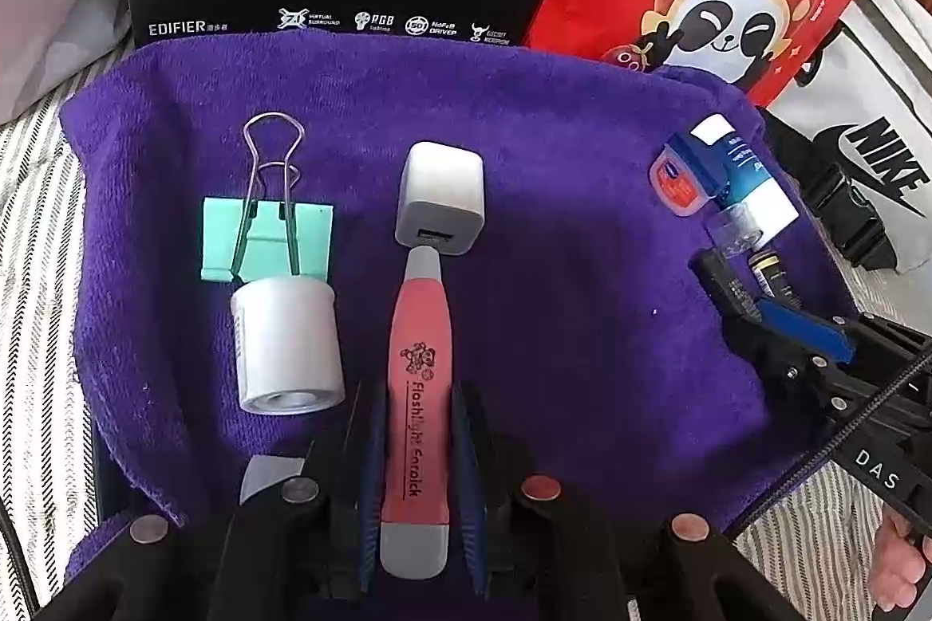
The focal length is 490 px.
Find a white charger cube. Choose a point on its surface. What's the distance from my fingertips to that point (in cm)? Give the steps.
Where the fingertips would meet: at (414, 397), depth ≈ 13.1 cm
White charger cube: at (442, 200), depth ≈ 15.6 cm
Ahead = object depth - fingertip depth = 15.6 - 13.1 = 2.5 cm
Right of the fingertips ≈ 0.9 cm
Down from the fingertips ≈ -5.7 cm
Straight-line distance = √(ahead² + right² + down²) = √(2.5² + 0.9² + (-5.7)²) = 6.3 cm
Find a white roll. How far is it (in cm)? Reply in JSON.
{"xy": [286, 347], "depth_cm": 11.8}
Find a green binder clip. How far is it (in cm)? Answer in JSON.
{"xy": [269, 236], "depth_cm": 14.6}
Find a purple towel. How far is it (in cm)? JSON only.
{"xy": [544, 276], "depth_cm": 18.2}
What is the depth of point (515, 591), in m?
0.066
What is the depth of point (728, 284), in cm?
19.4
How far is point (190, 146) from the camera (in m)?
0.160
